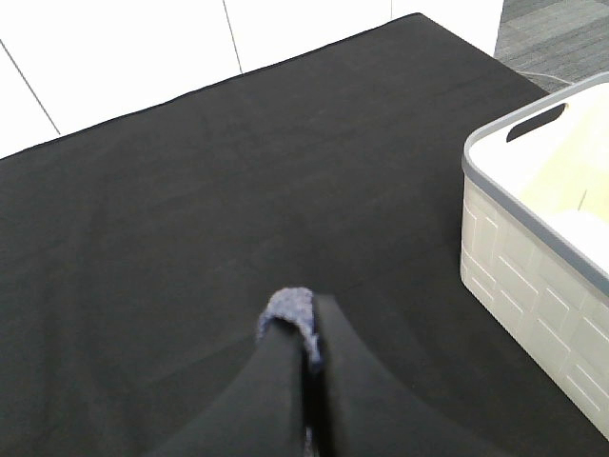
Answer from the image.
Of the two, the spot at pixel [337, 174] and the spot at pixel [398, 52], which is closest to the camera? the spot at pixel [337, 174]
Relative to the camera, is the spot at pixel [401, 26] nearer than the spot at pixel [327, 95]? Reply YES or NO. NO
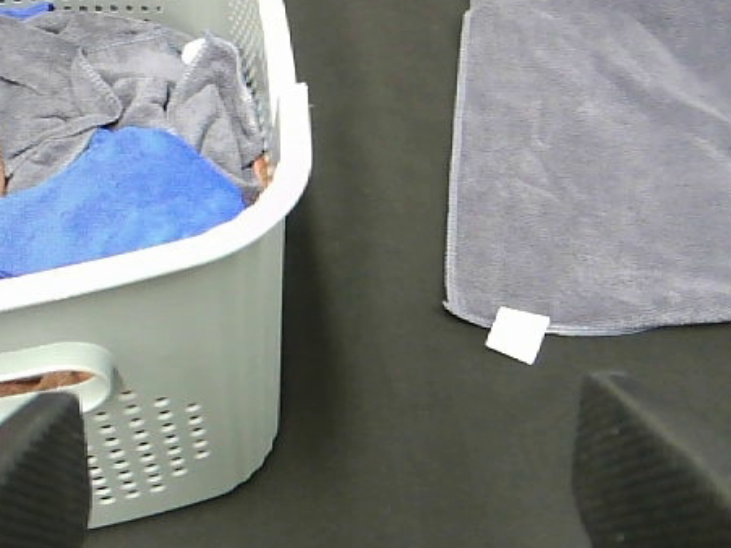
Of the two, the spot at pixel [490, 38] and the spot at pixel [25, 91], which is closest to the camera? the spot at pixel [25, 91]
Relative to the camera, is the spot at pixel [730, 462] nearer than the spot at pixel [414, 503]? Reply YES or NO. YES
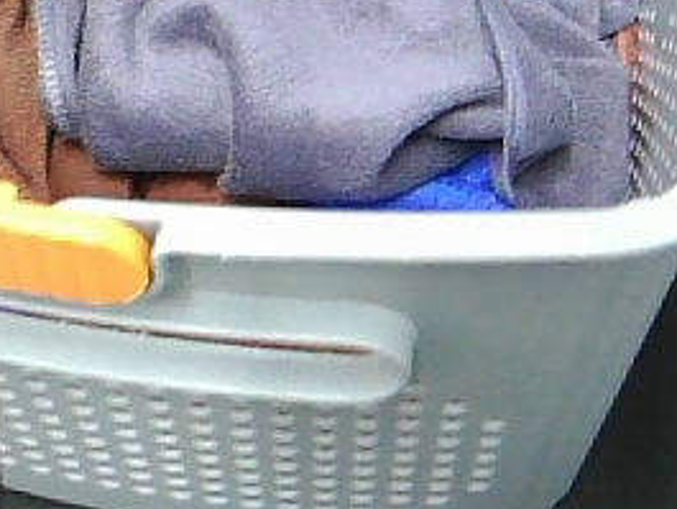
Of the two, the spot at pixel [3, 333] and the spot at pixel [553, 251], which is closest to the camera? the spot at pixel [553, 251]
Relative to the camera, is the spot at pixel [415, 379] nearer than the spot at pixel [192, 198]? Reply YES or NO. YES
